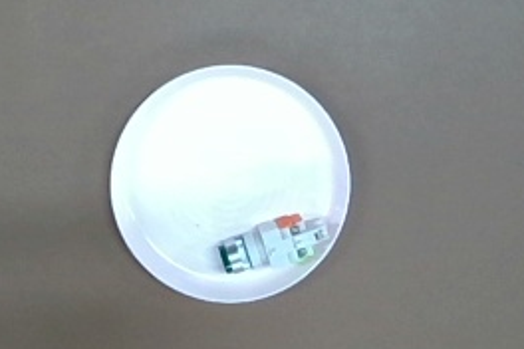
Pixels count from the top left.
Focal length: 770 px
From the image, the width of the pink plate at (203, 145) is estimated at 18.6 centimetres.
